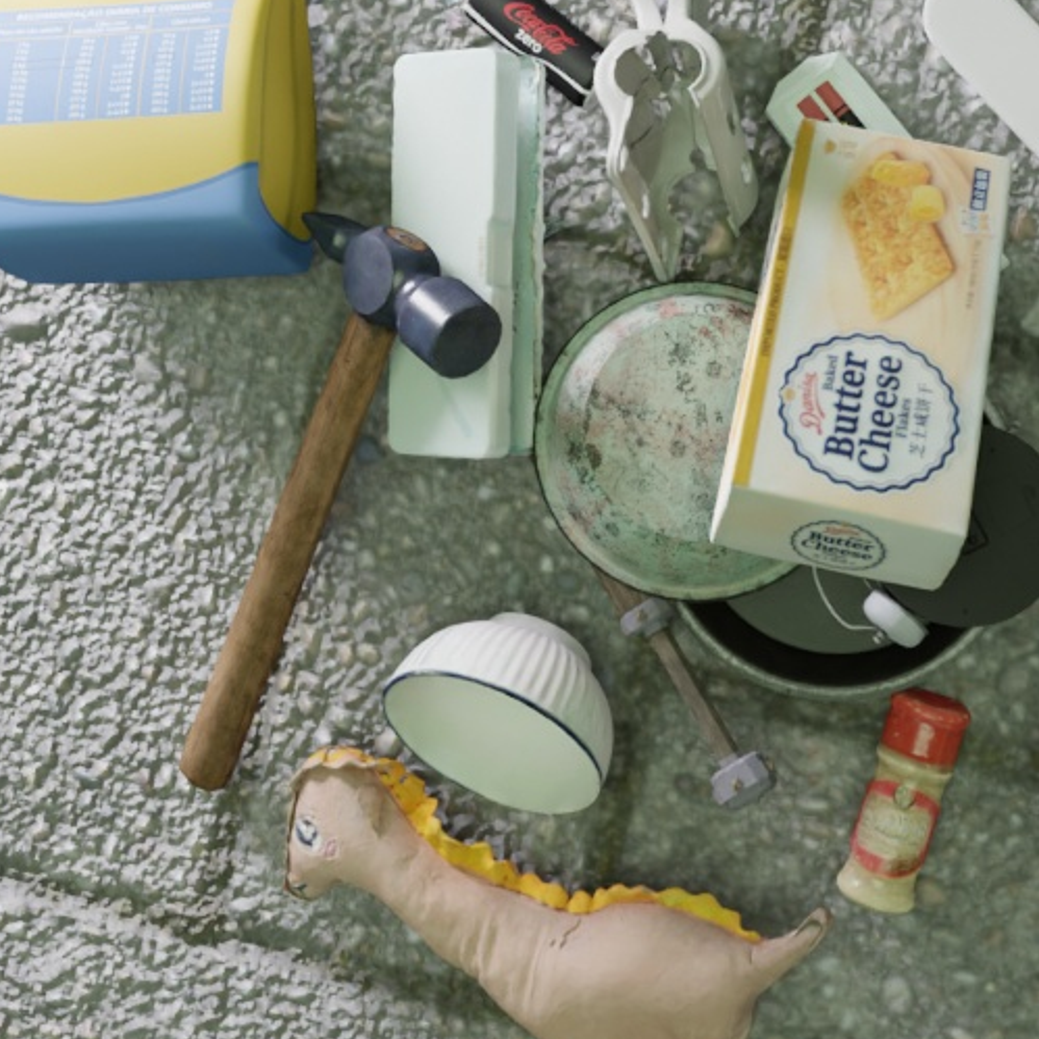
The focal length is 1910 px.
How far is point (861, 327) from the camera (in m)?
0.831
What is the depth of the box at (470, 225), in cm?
93.3
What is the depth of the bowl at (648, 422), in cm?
90.4
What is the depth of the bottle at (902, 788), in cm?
95.4
